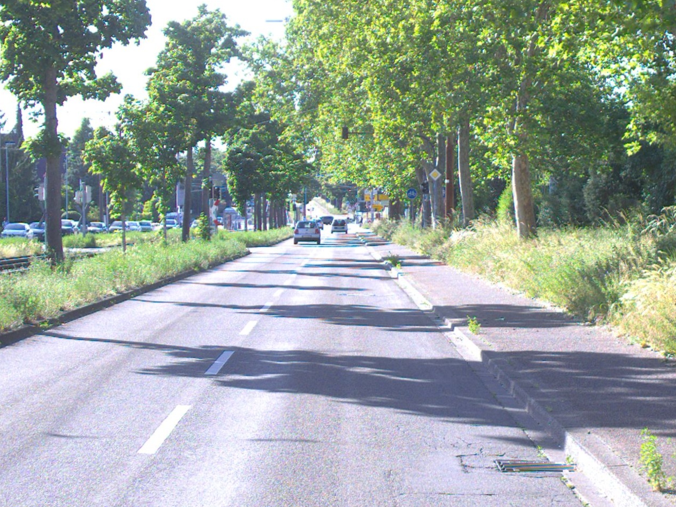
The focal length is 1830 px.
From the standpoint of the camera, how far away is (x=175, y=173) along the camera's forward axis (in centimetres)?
5626

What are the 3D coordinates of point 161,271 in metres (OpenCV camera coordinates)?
(-3.70, 0.37, 38.50)

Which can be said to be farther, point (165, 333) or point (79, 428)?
point (165, 333)

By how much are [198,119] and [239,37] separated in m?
19.3

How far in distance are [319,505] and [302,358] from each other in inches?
379

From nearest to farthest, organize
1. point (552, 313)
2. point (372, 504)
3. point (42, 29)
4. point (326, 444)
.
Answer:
point (372, 504) < point (326, 444) < point (552, 313) < point (42, 29)

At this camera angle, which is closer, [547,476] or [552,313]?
[547,476]

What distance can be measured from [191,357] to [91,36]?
54.3ft

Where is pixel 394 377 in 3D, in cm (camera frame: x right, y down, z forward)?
(53, 117, 1737)

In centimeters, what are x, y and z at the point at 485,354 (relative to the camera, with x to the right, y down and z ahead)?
(160, 108, 1983)

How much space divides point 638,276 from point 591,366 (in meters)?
5.60

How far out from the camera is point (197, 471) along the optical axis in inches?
433

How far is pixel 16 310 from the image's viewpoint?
75.1 feet

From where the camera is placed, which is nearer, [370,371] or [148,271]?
[370,371]

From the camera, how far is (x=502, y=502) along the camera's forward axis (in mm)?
10053

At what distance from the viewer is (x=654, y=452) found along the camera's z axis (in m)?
11.1

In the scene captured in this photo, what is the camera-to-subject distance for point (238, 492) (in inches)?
404

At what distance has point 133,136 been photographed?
4549 cm

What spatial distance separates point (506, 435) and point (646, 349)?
613cm

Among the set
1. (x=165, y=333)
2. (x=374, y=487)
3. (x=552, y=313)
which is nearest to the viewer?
(x=374, y=487)

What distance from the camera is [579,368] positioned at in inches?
669

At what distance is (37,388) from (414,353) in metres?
5.29

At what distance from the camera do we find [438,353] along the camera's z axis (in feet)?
66.0
